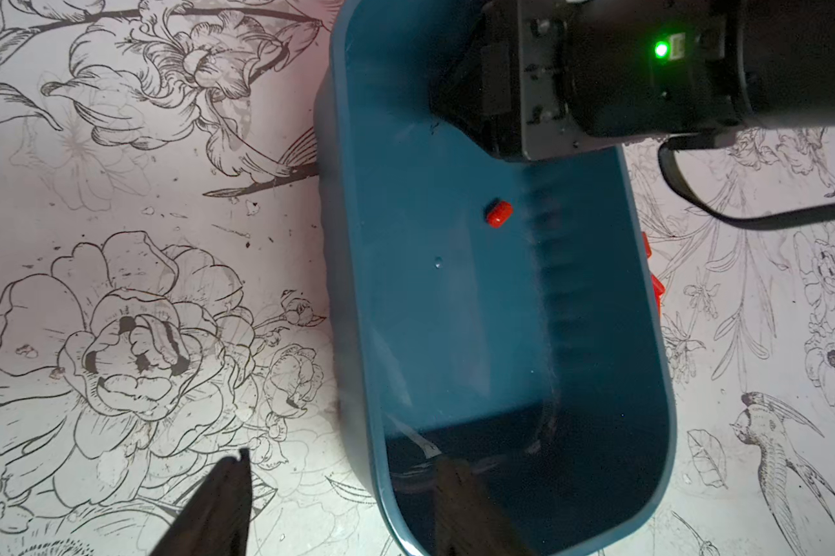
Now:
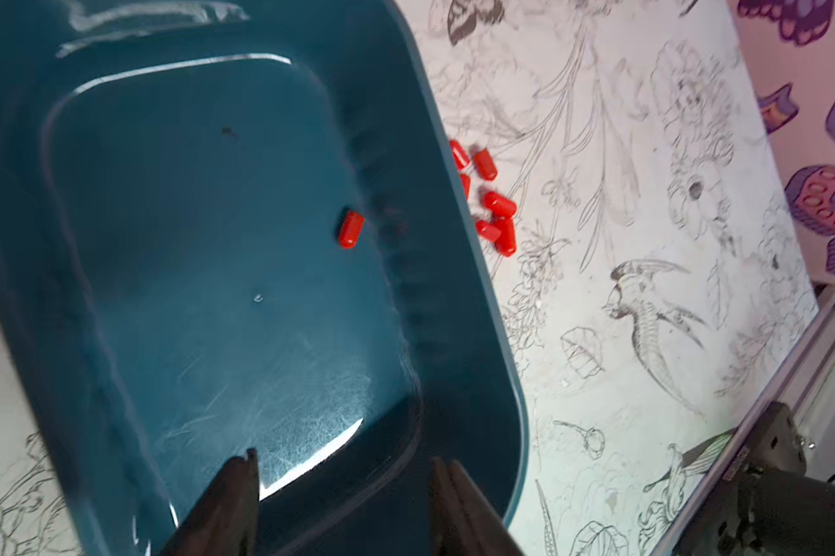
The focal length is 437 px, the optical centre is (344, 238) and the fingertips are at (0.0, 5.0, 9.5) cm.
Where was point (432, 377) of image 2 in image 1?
[571, 393]
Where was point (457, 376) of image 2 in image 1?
[604, 389]
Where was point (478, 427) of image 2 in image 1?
[621, 442]
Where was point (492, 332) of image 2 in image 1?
[654, 353]
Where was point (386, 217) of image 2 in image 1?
[549, 230]
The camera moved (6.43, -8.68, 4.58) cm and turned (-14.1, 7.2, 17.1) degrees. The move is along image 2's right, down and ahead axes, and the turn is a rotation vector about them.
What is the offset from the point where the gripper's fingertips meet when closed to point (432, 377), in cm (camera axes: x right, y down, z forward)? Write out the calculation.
Same point in image 1: (571, 393)
Lens distortion: small
Corrected for the turn = (571, 393) rotated by (14.1, -7.2, -17.1) degrees = (516, 218)
Parallax in y = 218 - 377 = -159 px
Pixels from centre = 218 - 238 = -20 px
Depth = (focal length × move down - pixels from centre × move ahead) / parallax = (437 × (-8.68) - (-20) × 4.58) / (-159) = (-3793.16 - (-91.6)) / (-159) = -3701.56 / (-159) = 23.3 cm
Right of the camera ≈ 4.7 cm
Down from the camera ≈ 7.0 cm
From the fingertips = (right, down, depth) - fingertips = (4.7, 7.0, 23.3) - (0.0, 5.0, 9.5) = (4.7, 2.0, 13.8) cm
Between the fingers? no
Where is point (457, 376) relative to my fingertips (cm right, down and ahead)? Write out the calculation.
Same point in image 1: (604, 389)
Lens distortion: small
Corrected for the turn = (604, 389) rotated by (14.1, -7.2, -17.1) degrees = (542, 205)
Parallax in y = 205 - 376 = -171 px
Pixels from centre = 205 - 238 = -33 px
Depth = (focal length × move down - pixels from centre × move ahead) / parallax = (437 × (-8.68) - (-33) × 4.58) / (-171) = (-3793.16 - (-151.14)) / (-171) = -3642.02 / (-171) = 21.3 cm
Right of the camera ≈ 5.5 cm
Down from the camera ≈ 6.3 cm
From the fingertips = (right, down, depth) - fingertips = (5.5, 6.3, 21.3) - (0.0, 5.0, 9.5) = (5.5, 1.3, 11.8) cm
Between the fingers? no
